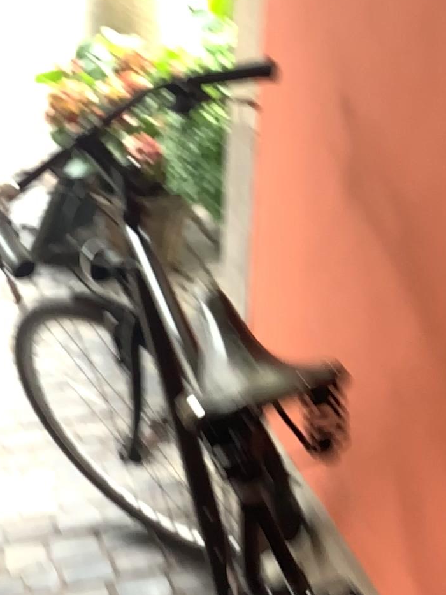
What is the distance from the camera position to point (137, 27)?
3711 mm

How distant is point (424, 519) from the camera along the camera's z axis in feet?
4.93

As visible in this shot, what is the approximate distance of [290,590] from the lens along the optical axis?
110cm

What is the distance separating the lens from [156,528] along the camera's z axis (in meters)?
2.29

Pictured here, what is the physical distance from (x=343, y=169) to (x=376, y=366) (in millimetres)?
326

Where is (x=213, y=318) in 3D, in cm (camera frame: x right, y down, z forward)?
(-1, 2, 100)

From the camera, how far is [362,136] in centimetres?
157

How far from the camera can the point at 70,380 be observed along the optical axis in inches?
104

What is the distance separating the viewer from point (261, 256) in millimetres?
2088

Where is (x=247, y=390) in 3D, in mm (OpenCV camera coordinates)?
(23, 86, 949)

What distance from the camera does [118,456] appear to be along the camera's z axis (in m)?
2.54

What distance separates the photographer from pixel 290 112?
1.84 meters

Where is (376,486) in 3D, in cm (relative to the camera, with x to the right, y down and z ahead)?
(25, 31, 164)
